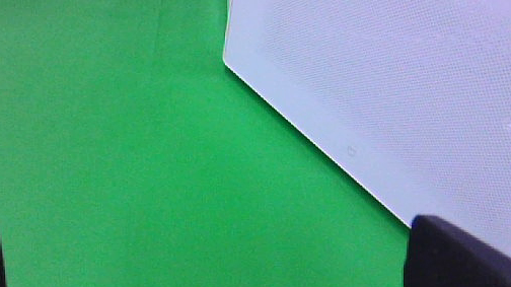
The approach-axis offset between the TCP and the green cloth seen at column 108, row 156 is 32.2cm.
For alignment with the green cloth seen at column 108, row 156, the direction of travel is left.
